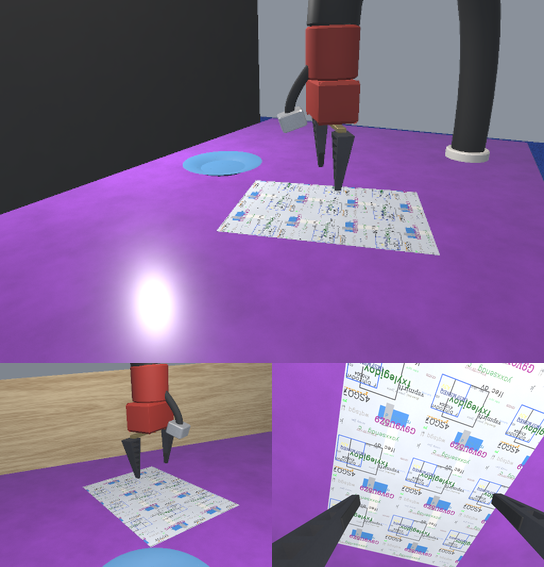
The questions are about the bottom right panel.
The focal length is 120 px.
Okay, point x=527, y=460 versus point x=526, y=395: which one's closer to the camera? point x=526, y=395
Can you measure point x=527, y=460 to point x=426, y=392? No need to be exact. approximately 0.14 m
Report the depth value at point x=357, y=405. No need to be exact. approximately 0.12 m
Estimate the true distance between point x=465, y=450 and point x=357, y=405. No need to be exact. approximately 0.12 m
